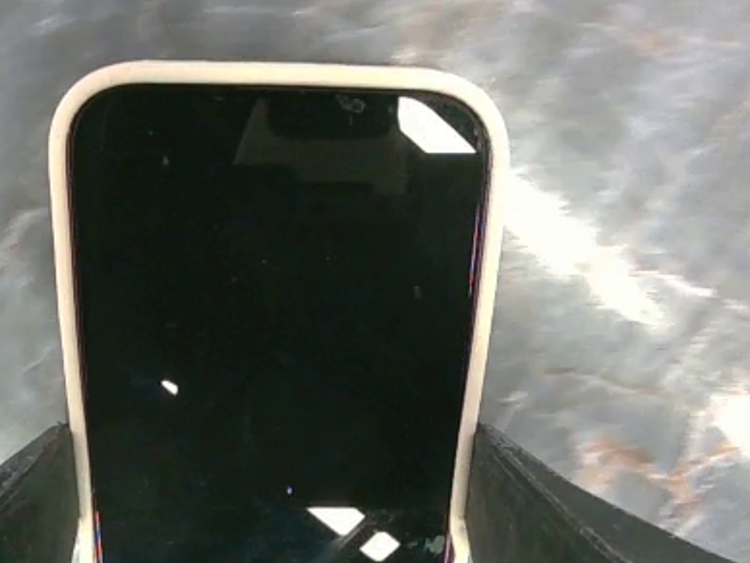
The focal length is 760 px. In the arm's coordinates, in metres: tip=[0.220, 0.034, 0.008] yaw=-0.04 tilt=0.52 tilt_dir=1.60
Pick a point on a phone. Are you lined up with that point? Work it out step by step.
Phone: at (277, 231)
Spot straight below the gripper: (274, 444)
Error right in the picture ≈ 0.000 m
Error up in the picture ≈ 0.044 m
Picture right, in the arm's axes = (cos(yaw), sin(yaw)) = (cos(-0.04), sin(-0.04)) = (0.999, -0.040)
Picture up, in the arm's axes = (-sin(yaw), cos(yaw)) = (0.040, 0.999)
Move = error right × picture right + error up × picture up = 0.000 × (0.999, -0.040) + 0.044 × (0.040, 0.999) = (0.002, 0.044) m
New position = tip + move = (0.220, 0.034) + (0.002, 0.044) = (0.222, 0.078) m
Length of the move = √(0.002² + 0.044²) = 0.044 m
Lined up (within 0.02 m)? 0.044 ≥ 0.02, so no
